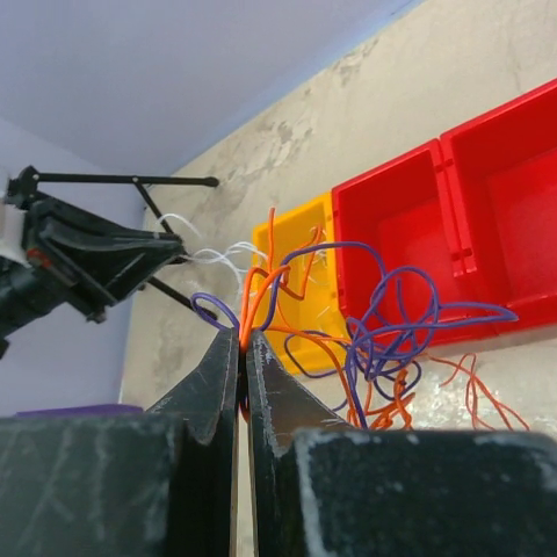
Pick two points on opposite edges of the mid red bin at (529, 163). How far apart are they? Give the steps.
Actual size ≈ 18.3 cm
Opposite edges: (522, 96), (554, 321)
Size in the image = √((554 − 522)² + (321 − 96)²) = 227 px
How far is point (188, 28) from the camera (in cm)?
68.2
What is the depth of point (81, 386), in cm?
85.1
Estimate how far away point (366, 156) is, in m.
0.578
